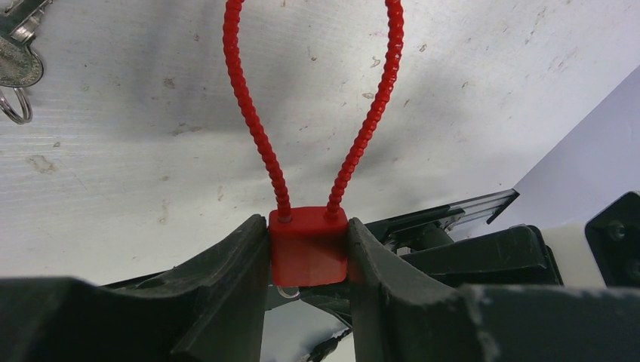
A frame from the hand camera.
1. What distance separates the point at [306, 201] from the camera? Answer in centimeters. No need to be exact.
Around 27 cm.
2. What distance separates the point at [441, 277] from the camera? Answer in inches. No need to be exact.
Close to 7 in.
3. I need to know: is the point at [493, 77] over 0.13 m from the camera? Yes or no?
Yes
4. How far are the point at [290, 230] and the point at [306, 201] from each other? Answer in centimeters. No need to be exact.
That's roughly 14 cm.
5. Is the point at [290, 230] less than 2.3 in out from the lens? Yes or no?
No
